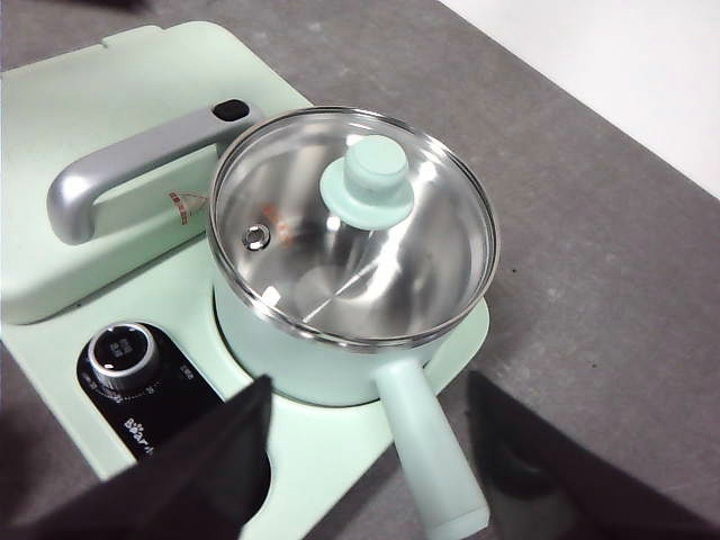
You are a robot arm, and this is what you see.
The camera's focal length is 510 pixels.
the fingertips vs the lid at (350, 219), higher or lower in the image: Lower.
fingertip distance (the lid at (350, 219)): 13.7 cm.
